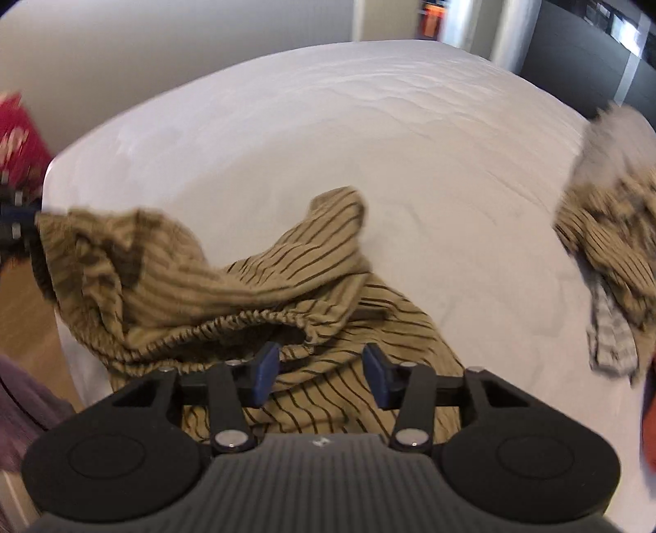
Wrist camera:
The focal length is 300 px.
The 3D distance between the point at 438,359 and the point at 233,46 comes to 1.759m.
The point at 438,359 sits 0.212m from the camera.
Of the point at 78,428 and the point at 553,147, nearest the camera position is the point at 78,428.
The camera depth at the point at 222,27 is 1.147m.
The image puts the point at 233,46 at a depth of 1.272m.
